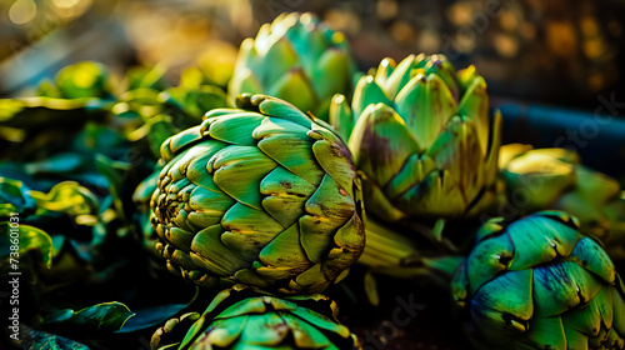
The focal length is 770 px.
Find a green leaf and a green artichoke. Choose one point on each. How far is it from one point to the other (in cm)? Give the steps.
Green leaf: pixel (93, 318), depth ~ 37.7 cm
Green artichoke: pixel (258, 200), depth ~ 34.8 cm
Gap in the image plane ~ 10.1 cm
Depth gap = 37.7 - 34.8 = 2.9 cm
Total distance = sqrt(gap in the image plane**2 + depth gap**2) = sqrt(10.1**2 + 2.9**2) = 10.5 cm
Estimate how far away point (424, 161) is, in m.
0.387
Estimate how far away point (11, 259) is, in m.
0.383
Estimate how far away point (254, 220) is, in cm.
34.6
